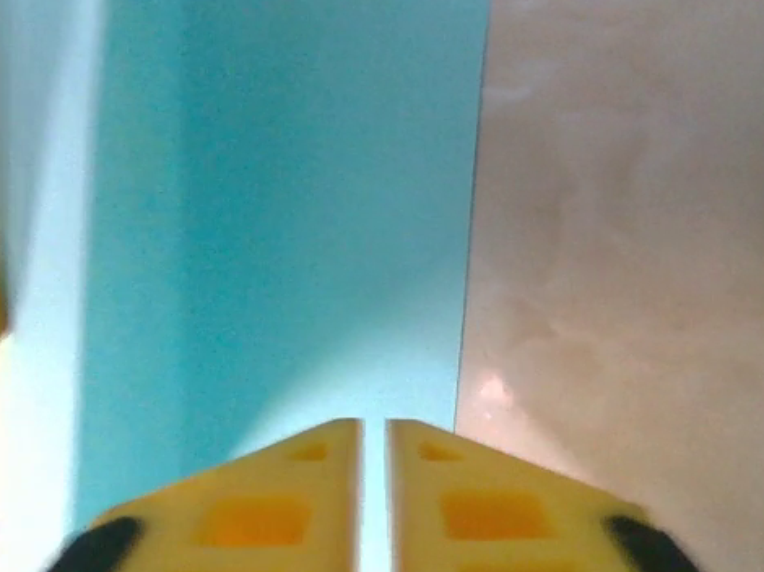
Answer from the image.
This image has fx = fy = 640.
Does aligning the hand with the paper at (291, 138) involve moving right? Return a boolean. False
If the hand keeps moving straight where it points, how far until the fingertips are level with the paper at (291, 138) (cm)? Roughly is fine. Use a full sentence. Looking down the gripper's axis, the fingertips are behind the paper at (291, 138) by 5 centimetres.
